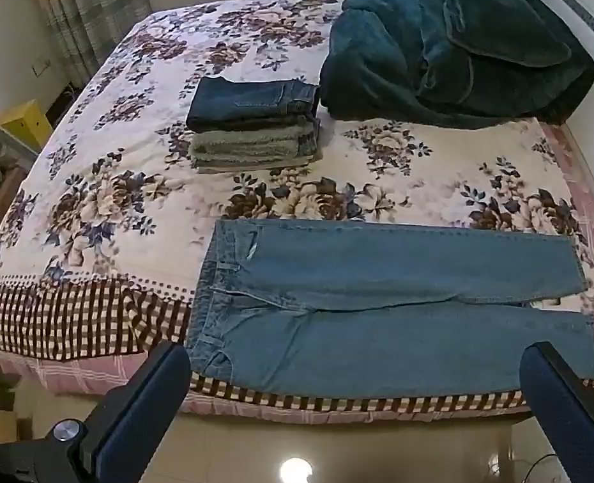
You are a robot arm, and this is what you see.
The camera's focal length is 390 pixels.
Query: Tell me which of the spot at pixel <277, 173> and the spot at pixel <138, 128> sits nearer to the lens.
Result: spot at pixel <277, 173>
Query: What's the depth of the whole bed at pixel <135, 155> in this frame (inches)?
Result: 39.8
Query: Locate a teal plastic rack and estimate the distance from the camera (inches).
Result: no teal plastic rack visible
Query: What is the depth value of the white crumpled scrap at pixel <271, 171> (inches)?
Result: not in frame
